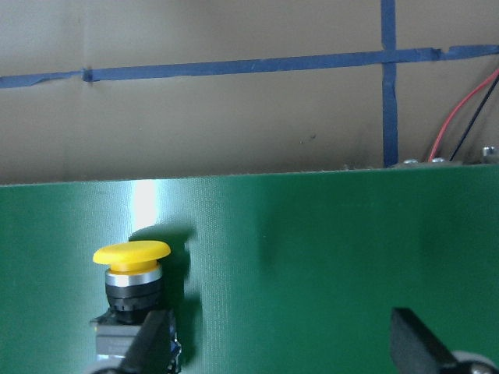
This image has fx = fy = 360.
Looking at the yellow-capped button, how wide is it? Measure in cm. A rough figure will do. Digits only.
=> 2
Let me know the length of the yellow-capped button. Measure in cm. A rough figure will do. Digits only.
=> 4
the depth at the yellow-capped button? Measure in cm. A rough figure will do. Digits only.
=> 20
